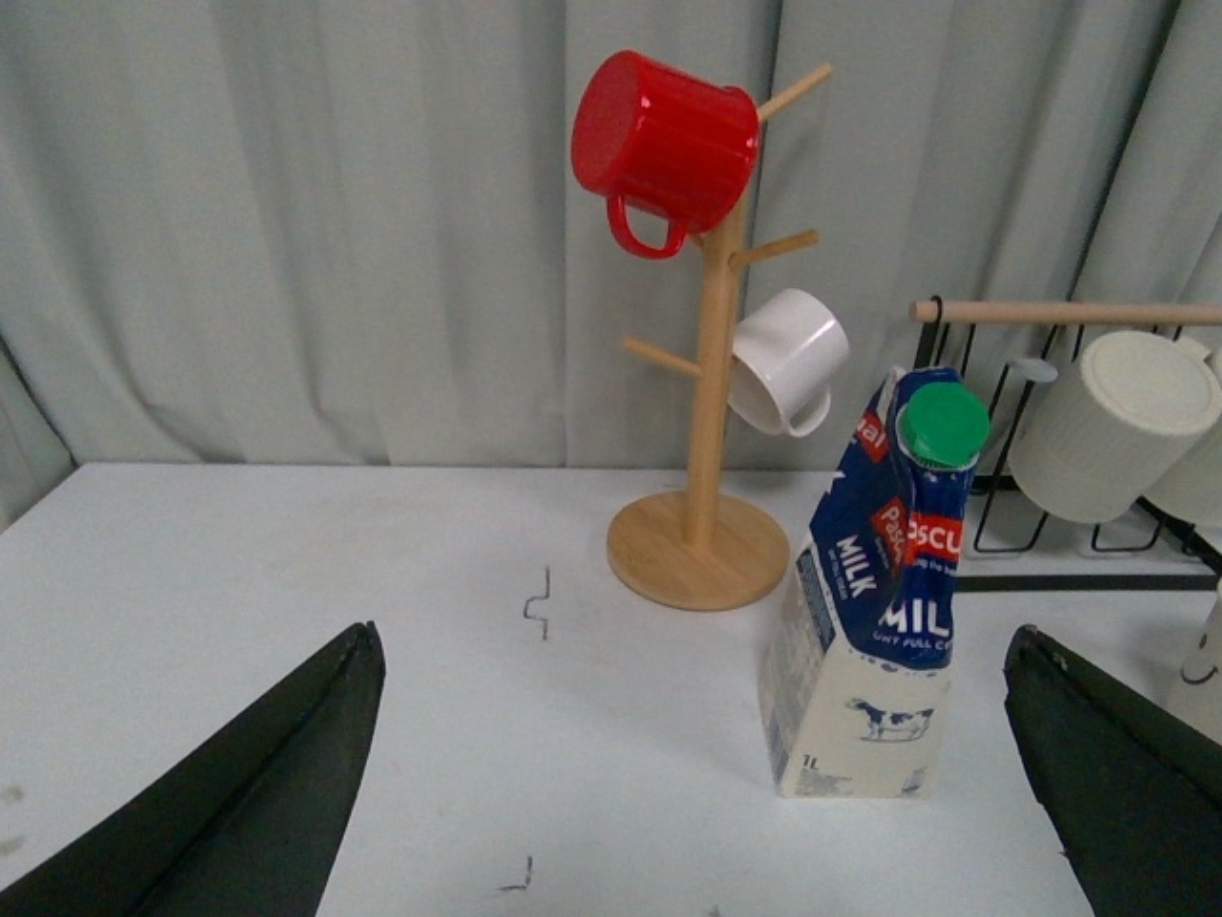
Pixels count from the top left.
Compared with the red mug, the milk carton at (854, 679) sits to the right in the photo.
Relative to the cup at (791, 344), the red mug at (663, 138) is, in the camera's directions, 3.3 in left, 2.9 in up and 4.6 in back.
the depth move for the cup to reach the milk carton at (854, 679), relative to the camera, is closer
Toward the cup, the milk carton at (854, 679) must move in the image in this vertical direction: up.
